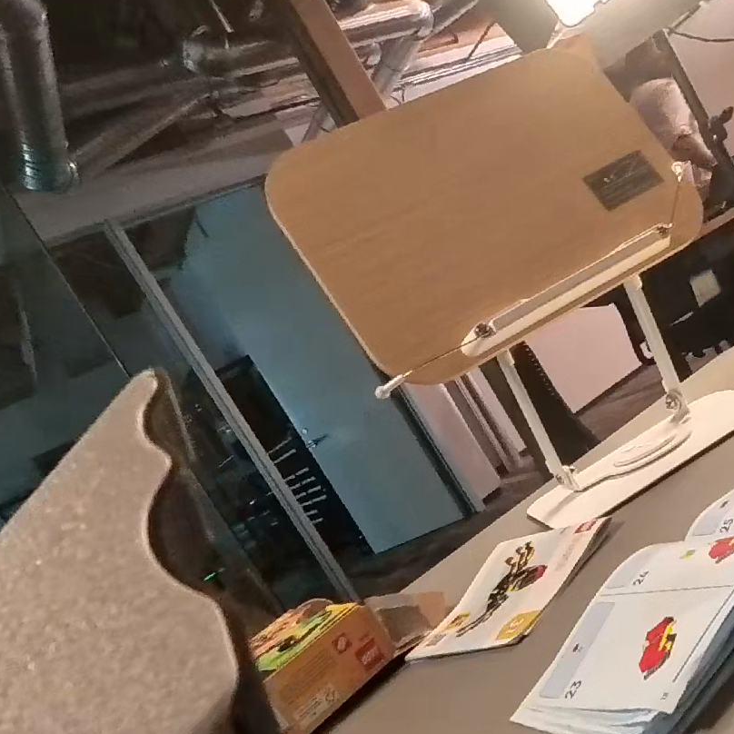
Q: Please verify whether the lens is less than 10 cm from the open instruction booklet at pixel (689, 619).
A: no
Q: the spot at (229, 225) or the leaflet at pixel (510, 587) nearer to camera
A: the leaflet at pixel (510, 587)
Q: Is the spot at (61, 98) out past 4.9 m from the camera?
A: no
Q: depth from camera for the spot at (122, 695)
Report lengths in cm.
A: 7.5 cm
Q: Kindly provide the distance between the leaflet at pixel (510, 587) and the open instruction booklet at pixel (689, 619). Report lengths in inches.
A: 8.4 in
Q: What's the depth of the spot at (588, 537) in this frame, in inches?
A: 18.2 in
